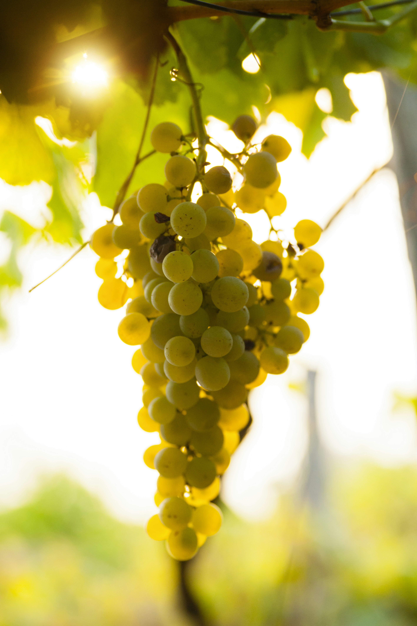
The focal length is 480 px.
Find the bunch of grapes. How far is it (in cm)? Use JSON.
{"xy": [203, 316], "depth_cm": 20.3}
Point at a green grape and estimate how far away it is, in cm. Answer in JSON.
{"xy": [165, 328], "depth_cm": 20.4}
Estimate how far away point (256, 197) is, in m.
0.234
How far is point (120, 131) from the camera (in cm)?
30.1
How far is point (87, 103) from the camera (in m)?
0.265
